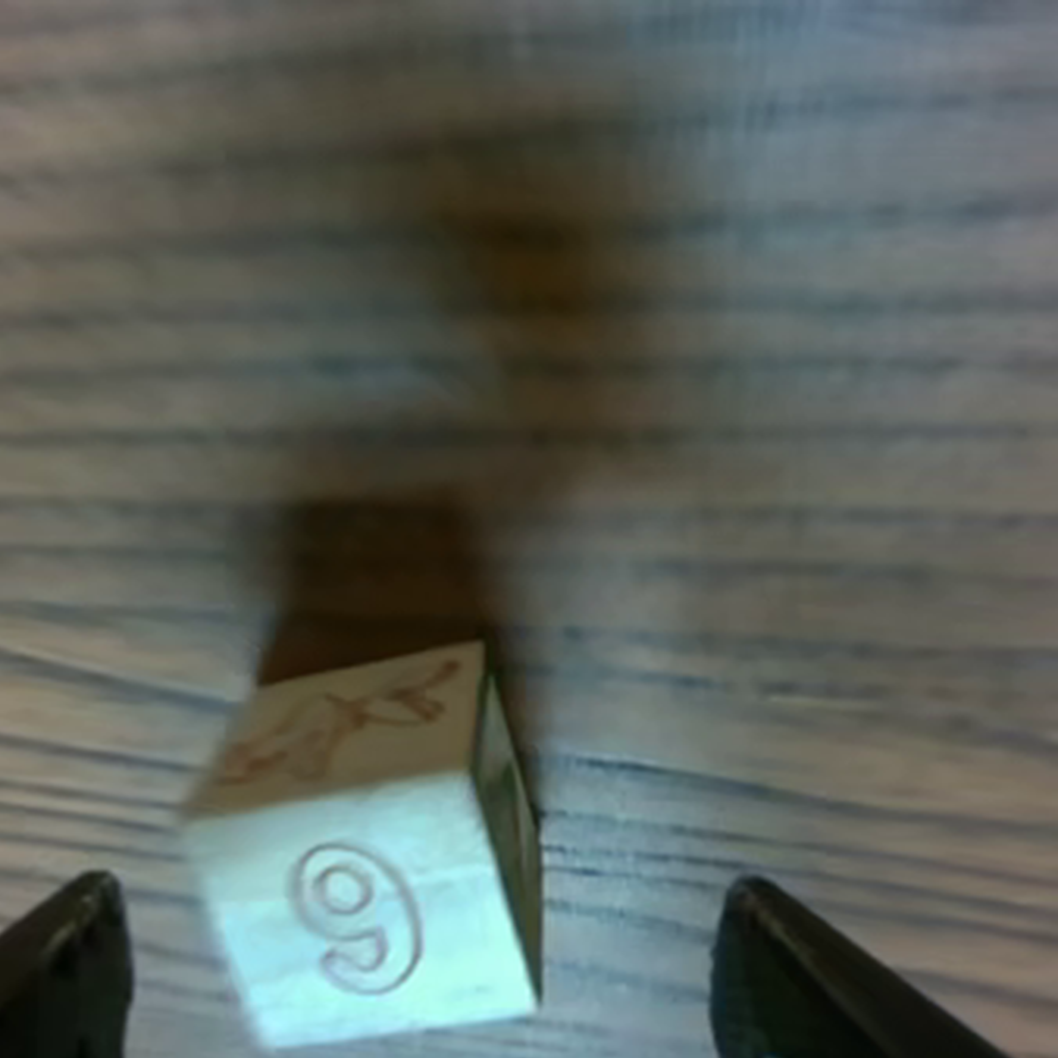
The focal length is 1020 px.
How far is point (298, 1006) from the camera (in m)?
0.105
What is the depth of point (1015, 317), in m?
0.103
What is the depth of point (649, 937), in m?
0.132
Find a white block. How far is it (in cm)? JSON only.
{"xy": [358, 827], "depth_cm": 9.7}
